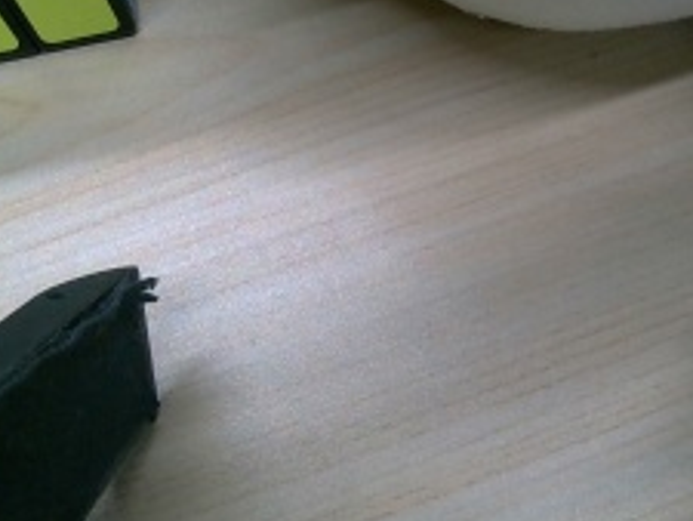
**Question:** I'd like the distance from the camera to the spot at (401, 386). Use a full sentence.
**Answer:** The range from the camera to the spot at (401, 386) is 4.0 inches.

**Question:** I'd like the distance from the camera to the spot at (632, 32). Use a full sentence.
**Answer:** The range from the camera to the spot at (632, 32) is 4.9 inches.

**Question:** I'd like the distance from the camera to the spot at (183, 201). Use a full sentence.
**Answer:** The range from the camera to the spot at (183, 201) is 4.6 inches.

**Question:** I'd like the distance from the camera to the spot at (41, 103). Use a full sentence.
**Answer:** The range from the camera to the spot at (41, 103) is 5.1 inches.

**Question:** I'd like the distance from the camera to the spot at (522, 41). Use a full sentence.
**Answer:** The range from the camera to the spot at (522, 41) is 5.0 inches.

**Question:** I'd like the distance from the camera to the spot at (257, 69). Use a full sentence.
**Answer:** The range from the camera to the spot at (257, 69) is 5.1 inches.

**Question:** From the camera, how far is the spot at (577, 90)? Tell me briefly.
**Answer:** The spot at (577, 90) sits 4.8 inches from the camera.

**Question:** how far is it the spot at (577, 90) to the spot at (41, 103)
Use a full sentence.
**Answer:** The vector from the spot at (577, 90) to the spot at (41, 103) has a length of 3.9 inches.

